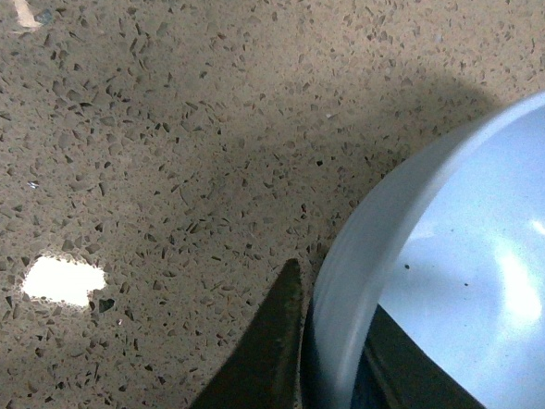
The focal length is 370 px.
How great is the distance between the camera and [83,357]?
100 millimetres

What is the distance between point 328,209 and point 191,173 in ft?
0.152

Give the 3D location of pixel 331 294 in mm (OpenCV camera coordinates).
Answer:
(12, 19, 76)

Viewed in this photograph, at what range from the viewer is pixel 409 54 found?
13.5 cm

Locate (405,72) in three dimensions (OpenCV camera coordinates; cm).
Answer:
(4.9, -4.8, 13.4)

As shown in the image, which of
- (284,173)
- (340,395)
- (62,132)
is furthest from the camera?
(284,173)

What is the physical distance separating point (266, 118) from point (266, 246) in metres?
0.040

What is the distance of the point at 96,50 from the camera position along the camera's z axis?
101 millimetres

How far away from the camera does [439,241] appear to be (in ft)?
0.411

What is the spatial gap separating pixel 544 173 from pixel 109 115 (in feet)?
0.435

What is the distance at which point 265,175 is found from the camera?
0.383 ft

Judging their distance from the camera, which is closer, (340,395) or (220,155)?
(340,395)

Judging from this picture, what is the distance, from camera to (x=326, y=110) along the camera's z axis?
0.124 metres

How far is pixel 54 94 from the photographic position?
0.321 ft

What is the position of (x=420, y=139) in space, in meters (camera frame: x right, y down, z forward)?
(0.055, -0.024, 0.136)

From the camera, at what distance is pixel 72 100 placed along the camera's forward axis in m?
0.099

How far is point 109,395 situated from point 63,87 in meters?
0.085

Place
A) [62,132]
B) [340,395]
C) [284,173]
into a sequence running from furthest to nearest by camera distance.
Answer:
[284,173] > [62,132] > [340,395]

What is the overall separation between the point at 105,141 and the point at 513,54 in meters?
0.161

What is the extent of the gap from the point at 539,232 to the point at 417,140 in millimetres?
53

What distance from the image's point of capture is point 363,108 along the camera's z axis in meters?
0.128

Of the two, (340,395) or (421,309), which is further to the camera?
(421,309)
